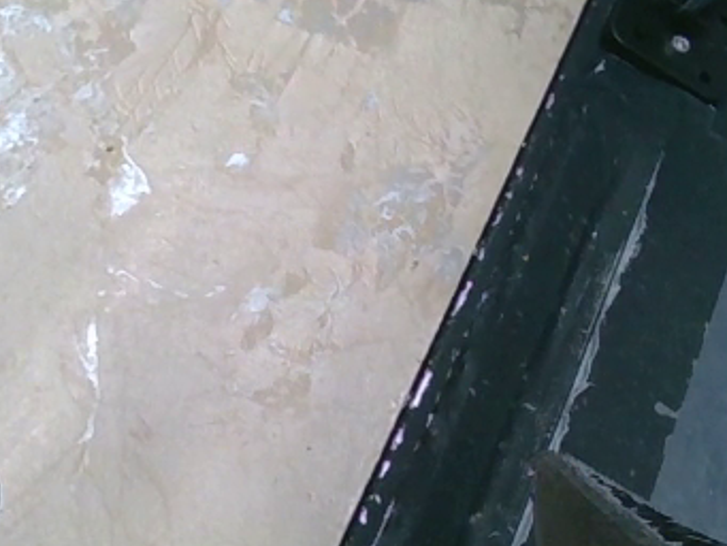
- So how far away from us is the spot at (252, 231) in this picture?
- Approximately 0.377 metres.
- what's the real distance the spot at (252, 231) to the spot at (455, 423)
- 0.115 metres or so.
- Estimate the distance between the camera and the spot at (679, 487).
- Somewhere near 0.396 metres.
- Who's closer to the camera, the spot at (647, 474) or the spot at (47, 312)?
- Closer: the spot at (47, 312)
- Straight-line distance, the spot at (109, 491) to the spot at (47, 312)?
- Around 0.071 metres.
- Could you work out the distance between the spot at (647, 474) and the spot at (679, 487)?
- Approximately 0.016 metres.
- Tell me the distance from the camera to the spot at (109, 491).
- 0.327 metres from the camera.
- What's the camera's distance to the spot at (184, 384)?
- That's 0.348 metres.
